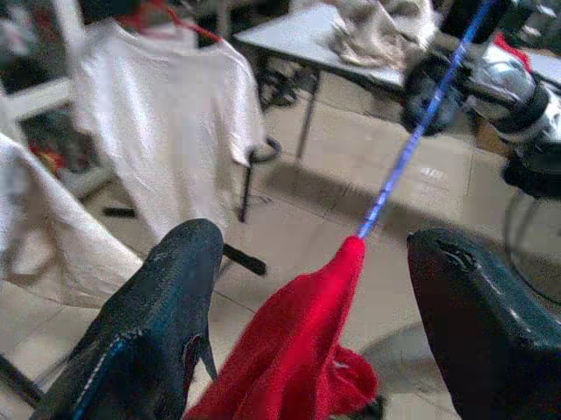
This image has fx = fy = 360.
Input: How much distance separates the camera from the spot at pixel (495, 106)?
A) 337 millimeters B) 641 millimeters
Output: A
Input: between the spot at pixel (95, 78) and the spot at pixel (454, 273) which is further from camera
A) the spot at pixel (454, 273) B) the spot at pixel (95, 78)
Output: B
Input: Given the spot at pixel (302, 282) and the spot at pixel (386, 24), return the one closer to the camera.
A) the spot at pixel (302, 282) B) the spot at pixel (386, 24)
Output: A
